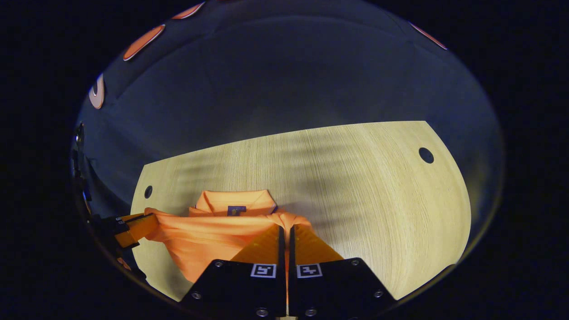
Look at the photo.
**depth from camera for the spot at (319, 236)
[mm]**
219 millimetres

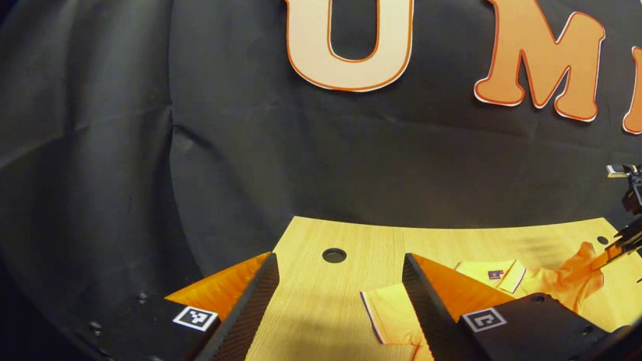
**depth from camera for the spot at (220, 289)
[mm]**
108 millimetres

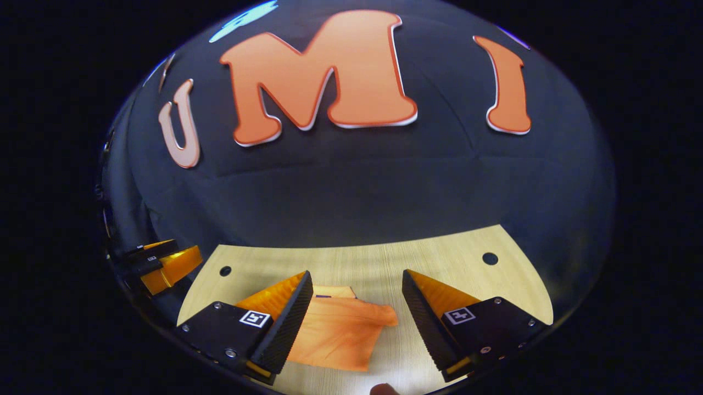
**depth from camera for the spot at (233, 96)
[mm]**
215 millimetres

